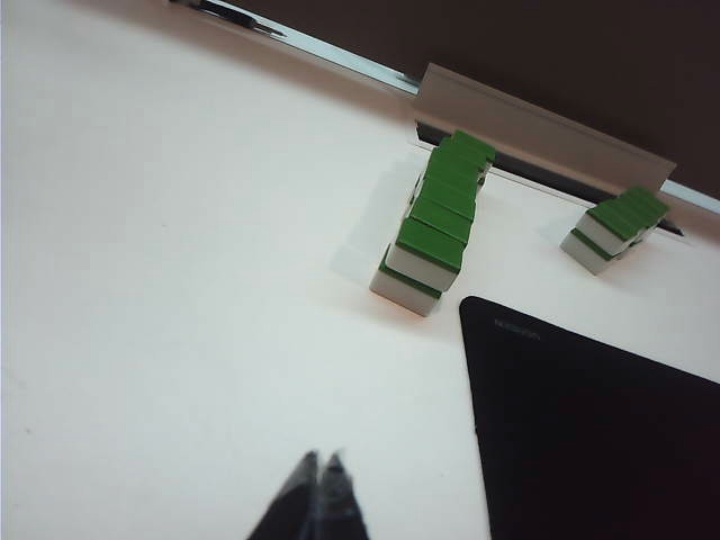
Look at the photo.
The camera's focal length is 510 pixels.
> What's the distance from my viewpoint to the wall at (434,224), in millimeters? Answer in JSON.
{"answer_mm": 336}
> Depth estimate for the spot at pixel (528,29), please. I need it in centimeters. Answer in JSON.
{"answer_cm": 60.8}
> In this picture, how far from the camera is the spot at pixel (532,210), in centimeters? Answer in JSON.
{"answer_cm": 53.3}
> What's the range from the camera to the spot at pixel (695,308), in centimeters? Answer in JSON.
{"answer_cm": 50.6}
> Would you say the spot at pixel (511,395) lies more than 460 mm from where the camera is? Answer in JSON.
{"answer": false}
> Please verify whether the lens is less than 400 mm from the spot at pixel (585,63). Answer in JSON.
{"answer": false}
